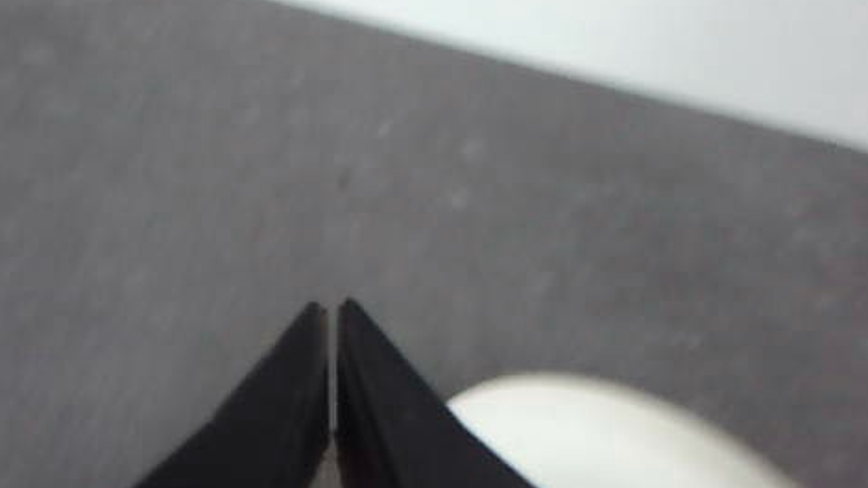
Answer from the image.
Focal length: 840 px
> from the fingertips, is the white plate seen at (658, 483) under 100 millimeters away
no
